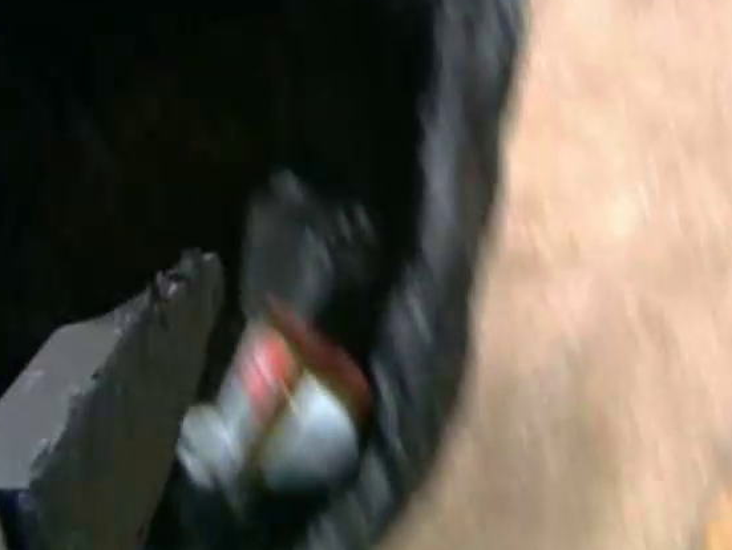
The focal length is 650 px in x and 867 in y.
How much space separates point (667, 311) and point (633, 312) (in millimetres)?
27

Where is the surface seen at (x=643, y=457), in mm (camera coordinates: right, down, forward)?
(198, 98, 442)

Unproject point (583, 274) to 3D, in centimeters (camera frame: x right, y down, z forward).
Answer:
(18.4, -0.1, 52.8)

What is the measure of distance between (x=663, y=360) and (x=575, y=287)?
84mm

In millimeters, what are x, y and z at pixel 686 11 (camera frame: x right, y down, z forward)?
(341, -211, 654)

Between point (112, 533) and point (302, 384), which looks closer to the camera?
point (112, 533)

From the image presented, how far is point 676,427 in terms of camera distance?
0.45m

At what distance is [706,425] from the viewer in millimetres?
440

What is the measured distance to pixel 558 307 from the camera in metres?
0.52

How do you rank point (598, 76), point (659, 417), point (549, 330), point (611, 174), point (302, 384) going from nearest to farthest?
point (302, 384) < point (659, 417) < point (549, 330) < point (611, 174) < point (598, 76)

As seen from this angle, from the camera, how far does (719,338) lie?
1.538 ft

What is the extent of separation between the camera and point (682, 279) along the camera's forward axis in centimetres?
50.2

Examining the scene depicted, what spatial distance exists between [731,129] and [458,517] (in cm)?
37.1

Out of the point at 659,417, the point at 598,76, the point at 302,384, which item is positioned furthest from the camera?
the point at 598,76

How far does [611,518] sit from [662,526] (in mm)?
33

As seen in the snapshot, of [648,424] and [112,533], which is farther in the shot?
[648,424]

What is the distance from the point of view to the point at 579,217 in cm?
55.8

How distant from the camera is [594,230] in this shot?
548mm

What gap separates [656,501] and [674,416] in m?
0.05

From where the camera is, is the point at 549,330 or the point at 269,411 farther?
the point at 549,330

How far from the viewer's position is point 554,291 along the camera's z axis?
1.734 ft

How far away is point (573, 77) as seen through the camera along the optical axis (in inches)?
25.41

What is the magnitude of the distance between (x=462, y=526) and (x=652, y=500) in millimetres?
133
